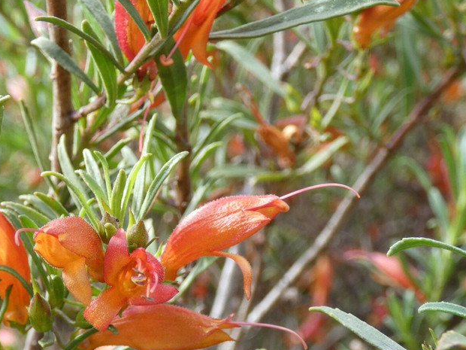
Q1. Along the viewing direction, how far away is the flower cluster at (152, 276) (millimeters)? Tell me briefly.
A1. The flower cluster at (152, 276) sits 132mm from the camera.

